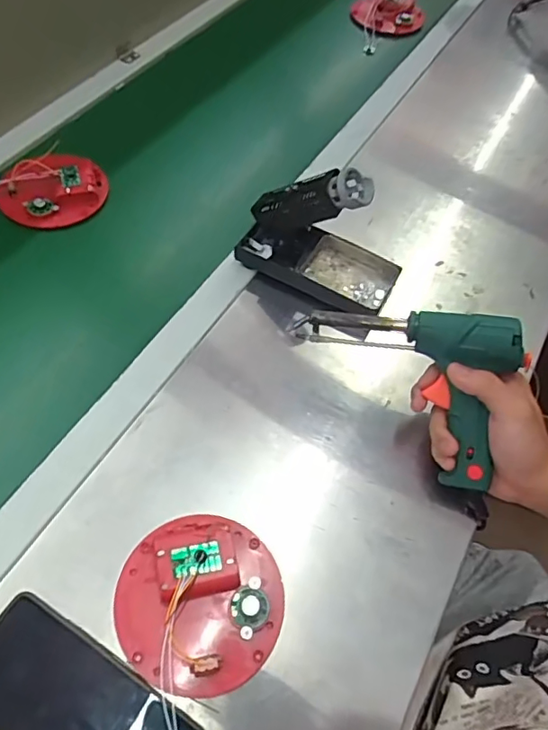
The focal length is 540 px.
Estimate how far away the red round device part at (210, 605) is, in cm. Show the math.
Edges: (198, 514), (198, 699)
Physical span ≈ 13.5 cm
Span in pixels = 699 - 514 = 185 px
Depth = focal length * physical span / span in pixels = 540 * 13.5 / 185 = 39.4 cm
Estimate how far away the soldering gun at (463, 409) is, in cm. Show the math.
Edges: (289, 329), (522, 329)
Physical span ≈ 19.8 cm
Span in pixels = 522 - 289 = 233 px
Depth = focal length * physical span / span in pixels = 540 * 19.8 / 233 = 45.9 cm
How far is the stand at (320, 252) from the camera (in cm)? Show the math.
Edges: (244, 266), (401, 267)
Physical span ≈ 15.4 cm
Span in pixels = sqrt((401 - 244)^2 + (267 - 266)^2) = 157 px
Depth = focal length * physical span / span in pixels = 540 * 15.4 / 157 = 53.0 cm
